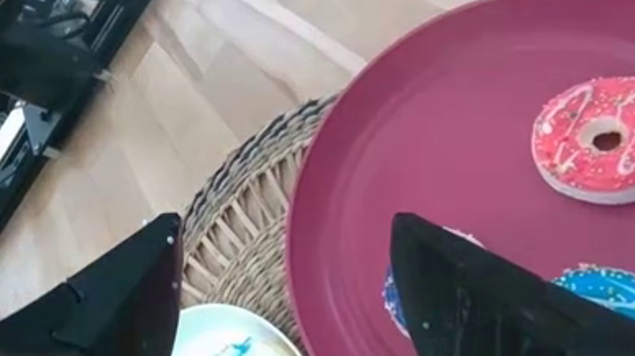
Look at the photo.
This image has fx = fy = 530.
The depth of point (58, 317) is 2.4 inches.
Of point (140, 253) and point (389, 214), the camera is farther from point (389, 214).
From where the picture was taken, point (616, 128) is about 8.2 inches away.
